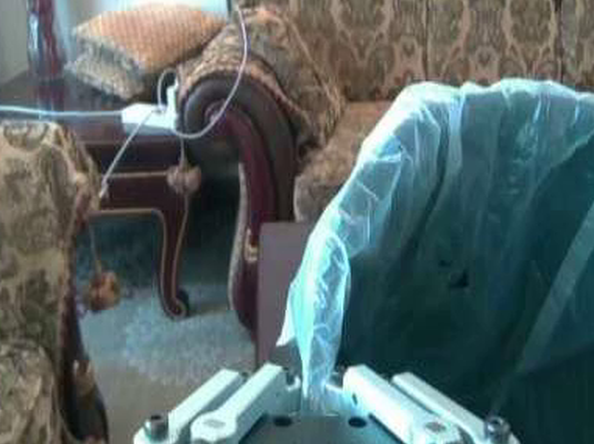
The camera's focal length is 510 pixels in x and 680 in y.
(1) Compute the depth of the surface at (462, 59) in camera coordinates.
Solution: 1.91 metres
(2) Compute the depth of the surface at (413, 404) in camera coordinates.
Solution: 0.15 metres
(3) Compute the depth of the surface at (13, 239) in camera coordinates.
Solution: 0.89 metres
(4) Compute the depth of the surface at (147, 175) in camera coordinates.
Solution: 1.48 metres
